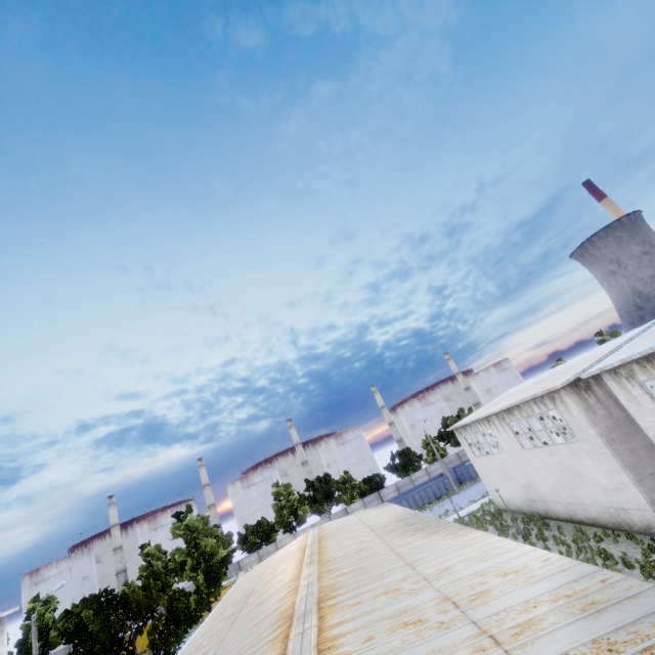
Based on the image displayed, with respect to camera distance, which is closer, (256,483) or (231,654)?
(231,654)

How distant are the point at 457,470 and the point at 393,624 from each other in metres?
47.4

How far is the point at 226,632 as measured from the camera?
12727mm

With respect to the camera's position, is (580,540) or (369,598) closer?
(369,598)

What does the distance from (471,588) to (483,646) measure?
2.43 m

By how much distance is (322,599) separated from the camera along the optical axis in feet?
33.8

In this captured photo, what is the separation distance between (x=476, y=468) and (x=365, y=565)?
23270mm

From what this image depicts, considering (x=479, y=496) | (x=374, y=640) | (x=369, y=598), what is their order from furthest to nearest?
(x=479, y=496) > (x=369, y=598) > (x=374, y=640)

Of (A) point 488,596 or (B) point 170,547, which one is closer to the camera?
(A) point 488,596

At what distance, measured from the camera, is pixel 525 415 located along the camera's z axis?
21.9 m

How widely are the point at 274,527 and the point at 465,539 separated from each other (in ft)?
173

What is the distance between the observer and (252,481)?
79.4 meters

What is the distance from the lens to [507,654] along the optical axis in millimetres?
5250

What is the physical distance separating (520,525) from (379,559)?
18750 mm

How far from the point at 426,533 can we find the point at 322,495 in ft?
140

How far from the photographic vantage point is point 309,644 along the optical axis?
7.71 meters

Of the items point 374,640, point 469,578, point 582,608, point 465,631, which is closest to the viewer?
point 582,608

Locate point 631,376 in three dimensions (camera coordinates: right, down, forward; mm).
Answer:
(13401, 2140, 14414)

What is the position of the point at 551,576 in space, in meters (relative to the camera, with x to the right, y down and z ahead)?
(4.91, 5.48, 7.20)

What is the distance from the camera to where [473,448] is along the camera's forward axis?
32156mm

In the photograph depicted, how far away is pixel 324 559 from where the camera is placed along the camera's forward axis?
1534 centimetres

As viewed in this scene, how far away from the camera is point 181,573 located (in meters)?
27.9

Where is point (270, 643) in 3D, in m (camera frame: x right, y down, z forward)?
(-1.57, 8.71, 9.03)
